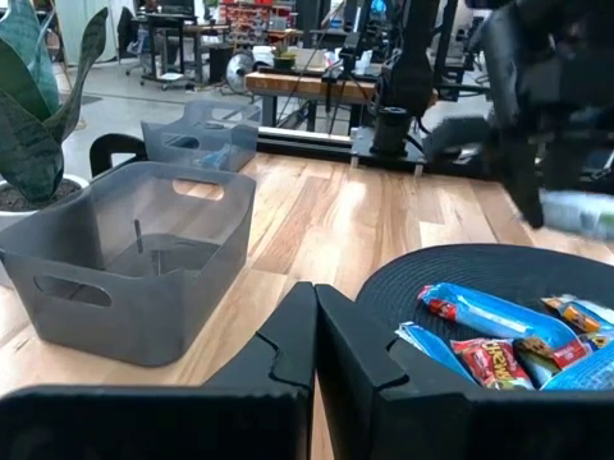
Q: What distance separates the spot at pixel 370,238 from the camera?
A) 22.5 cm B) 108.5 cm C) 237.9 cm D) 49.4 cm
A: D)
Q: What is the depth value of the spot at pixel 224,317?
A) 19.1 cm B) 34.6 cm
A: B)
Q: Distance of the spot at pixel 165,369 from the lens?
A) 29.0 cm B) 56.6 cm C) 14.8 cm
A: A)
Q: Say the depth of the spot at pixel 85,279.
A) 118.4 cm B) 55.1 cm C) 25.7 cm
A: C)
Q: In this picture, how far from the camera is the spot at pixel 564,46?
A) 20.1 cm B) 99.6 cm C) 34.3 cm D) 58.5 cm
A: C)
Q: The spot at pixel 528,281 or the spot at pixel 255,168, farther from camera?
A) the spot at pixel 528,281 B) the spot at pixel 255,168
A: B)
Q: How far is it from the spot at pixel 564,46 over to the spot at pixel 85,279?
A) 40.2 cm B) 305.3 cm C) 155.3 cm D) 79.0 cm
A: A)
